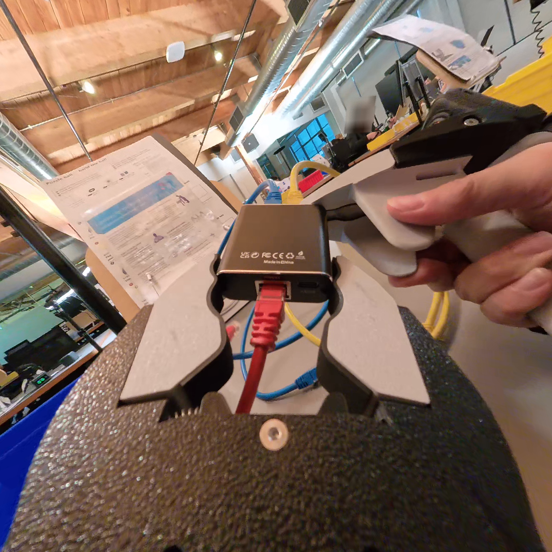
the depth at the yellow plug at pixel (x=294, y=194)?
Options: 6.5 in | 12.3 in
6.5 in
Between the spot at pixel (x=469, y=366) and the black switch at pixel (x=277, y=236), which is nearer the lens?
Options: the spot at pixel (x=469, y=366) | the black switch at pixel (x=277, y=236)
the black switch at pixel (x=277, y=236)
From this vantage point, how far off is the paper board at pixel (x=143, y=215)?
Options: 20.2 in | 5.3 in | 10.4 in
20.2 in
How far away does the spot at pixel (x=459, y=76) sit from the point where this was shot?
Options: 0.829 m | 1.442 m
0.829 m
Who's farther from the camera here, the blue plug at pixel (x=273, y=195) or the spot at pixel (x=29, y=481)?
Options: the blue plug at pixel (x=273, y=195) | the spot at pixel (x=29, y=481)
the blue plug at pixel (x=273, y=195)
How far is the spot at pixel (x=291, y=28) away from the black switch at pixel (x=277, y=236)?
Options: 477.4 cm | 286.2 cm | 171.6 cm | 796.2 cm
477.4 cm
